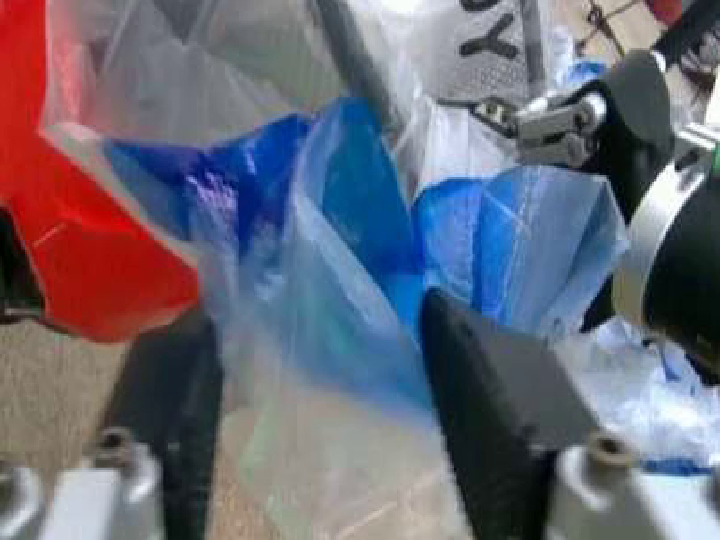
What is the distance between the camera and pixel (25, 367)?

0.43 m.

How far is pixel (38, 455) from where the picture was taken?

0.40 m.

Where along the depth axis is pixel (667, 419), counting from the camera?

0.82 m.

Pixel (56, 455) further away than pixel (688, 422)?

Nope.

How far back from the lens is pixel (84, 406)?

0.44 m.

